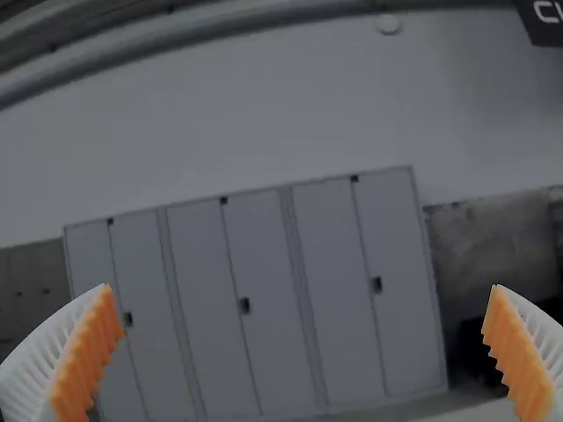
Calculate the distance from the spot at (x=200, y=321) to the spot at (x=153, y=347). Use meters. About 0.496 meters.
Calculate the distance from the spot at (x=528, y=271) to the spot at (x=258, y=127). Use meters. About 2.753 meters.
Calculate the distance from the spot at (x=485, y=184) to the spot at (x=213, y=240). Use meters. About 2.399 meters.
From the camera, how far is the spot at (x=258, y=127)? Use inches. About 161.0 inches.
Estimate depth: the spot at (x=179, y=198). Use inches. About 158.7 inches.
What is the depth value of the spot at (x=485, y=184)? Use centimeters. About 408.2 centimeters.
